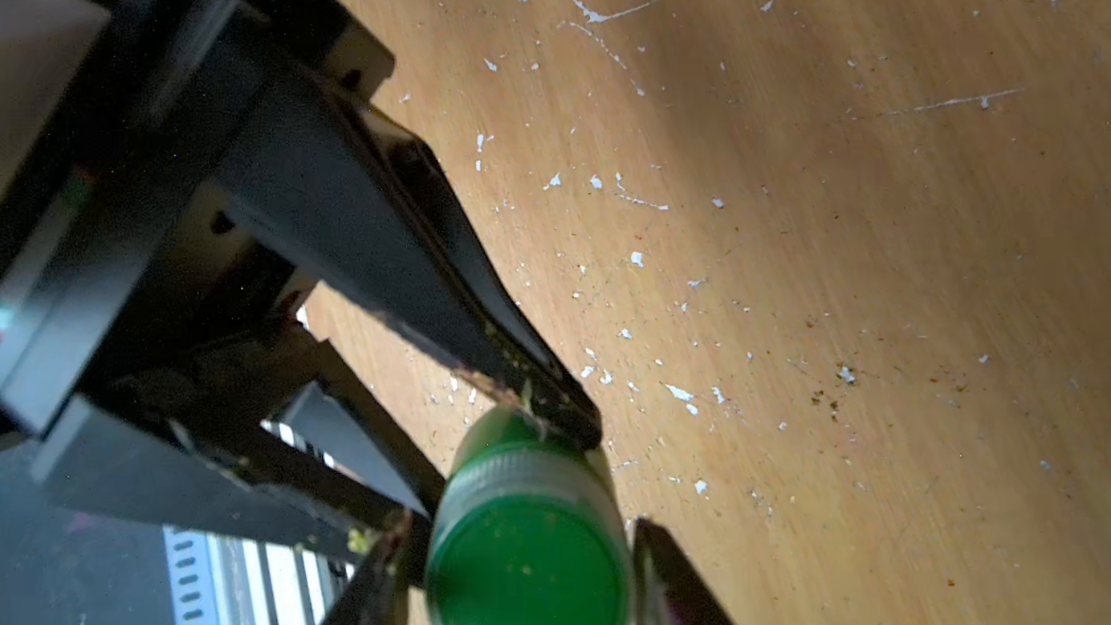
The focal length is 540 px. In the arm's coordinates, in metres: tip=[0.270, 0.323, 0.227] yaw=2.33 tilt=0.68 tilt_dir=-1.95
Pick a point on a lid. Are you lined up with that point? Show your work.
Lid: at (527, 599)
Spot straight below the gripper: (510, 559)
Gap right in the picture ≈ 0.006 m
Gap up in the picture ≈ -0.001 m
Picture right, in the arm's axes = (cos(yaw), sin(yaw)) = (cos(2.33), sin(2.33)) = (-0.688, 0.725)
Picture up, in the arm's axes = (-sin(yaw), cos(yaw)) = (-0.725, -0.688)
Move = gap right × picture right + gap up × picture up = 0.006 × (-0.688, 0.725) + (-0.001) × (-0.725, -0.688) = (-0.003, 0.005) m
New position = tip + move = (0.270, 0.323) + (-0.003, 0.005) = (0.267, 0.328) m
Length of the move = √((-0.003)² + 0.005²) = 0.006 m
Lined up (within 0.02 m)? 0.006 < 0.02, so yes
